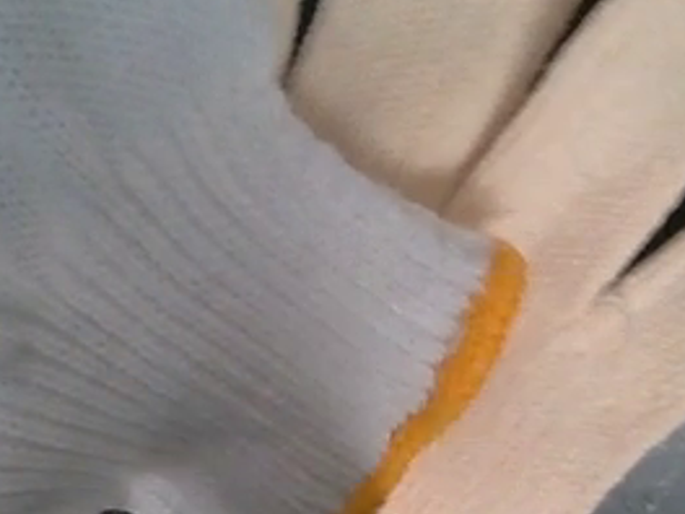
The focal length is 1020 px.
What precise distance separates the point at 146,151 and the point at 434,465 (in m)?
0.07

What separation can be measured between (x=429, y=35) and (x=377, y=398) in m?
0.05

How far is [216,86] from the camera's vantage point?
130 millimetres

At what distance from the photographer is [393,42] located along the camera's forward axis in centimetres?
13.3

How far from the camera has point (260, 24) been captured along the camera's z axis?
0.13 m

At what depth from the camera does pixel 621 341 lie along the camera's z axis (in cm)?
15.2

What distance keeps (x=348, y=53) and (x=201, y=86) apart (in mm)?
19

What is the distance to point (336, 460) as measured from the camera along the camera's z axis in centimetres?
14.2

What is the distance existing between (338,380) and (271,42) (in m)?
0.04

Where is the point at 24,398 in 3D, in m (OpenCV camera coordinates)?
(-0.046, 0.020, 0.142)

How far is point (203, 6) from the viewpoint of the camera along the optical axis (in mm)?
127

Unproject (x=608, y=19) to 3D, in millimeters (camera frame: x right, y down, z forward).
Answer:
(32, -28, 133)

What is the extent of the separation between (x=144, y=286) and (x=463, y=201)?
0.145 feet

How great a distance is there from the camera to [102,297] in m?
0.14

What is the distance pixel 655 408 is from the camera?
0.514 feet

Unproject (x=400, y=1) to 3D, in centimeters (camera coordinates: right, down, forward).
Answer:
(0.7, -3.1, 13.2)

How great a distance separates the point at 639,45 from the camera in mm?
134
